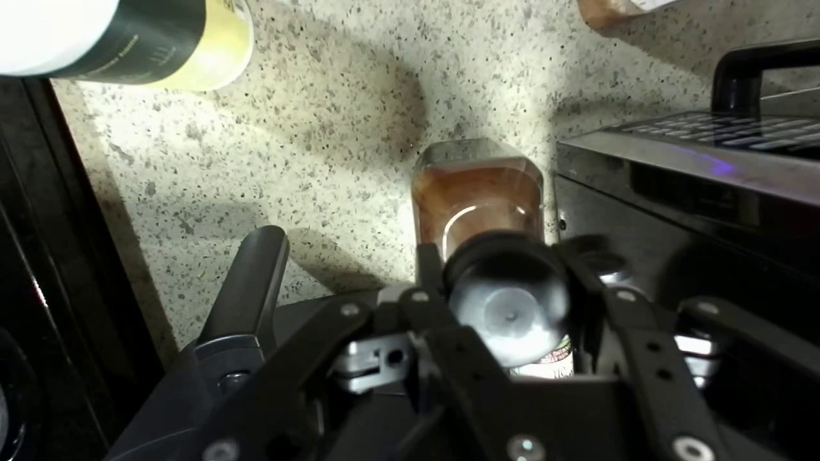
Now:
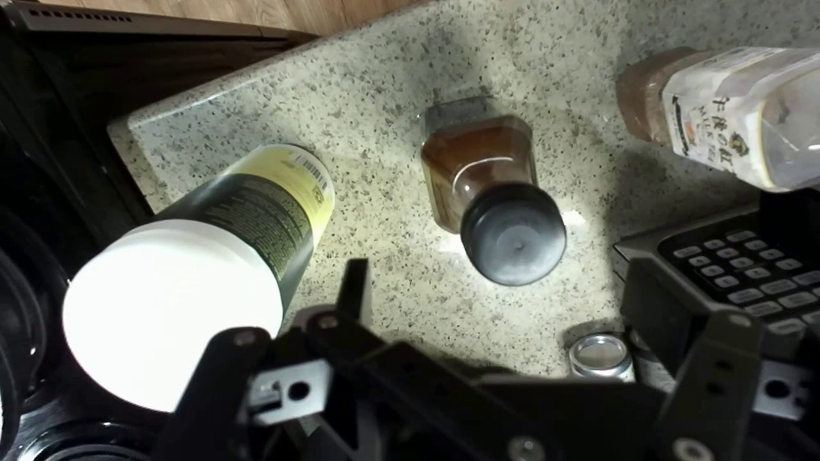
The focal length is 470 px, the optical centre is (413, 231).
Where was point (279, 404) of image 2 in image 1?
on the gripper
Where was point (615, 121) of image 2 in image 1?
[569, 8]
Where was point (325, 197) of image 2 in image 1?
[237, 16]
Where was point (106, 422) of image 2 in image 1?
out of view
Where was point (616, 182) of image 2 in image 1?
[566, 79]
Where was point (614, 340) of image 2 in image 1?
hidden
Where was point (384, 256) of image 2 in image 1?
[304, 131]
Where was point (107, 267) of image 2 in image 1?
out of view
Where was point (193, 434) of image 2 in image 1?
on the gripper
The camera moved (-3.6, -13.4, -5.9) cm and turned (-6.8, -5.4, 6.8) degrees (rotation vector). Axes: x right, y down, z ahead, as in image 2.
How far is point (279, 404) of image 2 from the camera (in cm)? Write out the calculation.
In image 1: it moves with the camera, so can't triangulate
Estimated depth ≈ 11.2 cm
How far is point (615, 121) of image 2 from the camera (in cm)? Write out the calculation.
In image 1: (569, 8)
Lens distortion: small
With the camera's turn undone = (569, 8) rotated by (6.8, 5.4, -6.8) degrees = (599, -97)
Parallax in y = -97 − 121 = -218 px
Pixels from centre = -97 − 231 = -328 px
Depth = (focal length × move down − pixels from centre × move ahead) ÷ parallax = (470 × (-13.4) − (-328) × (-5.9)) ÷ (-218) = (-6298 − 1935.2) ÷ (-218) = -8233.2 ÷ (-218) = 37.8 cm
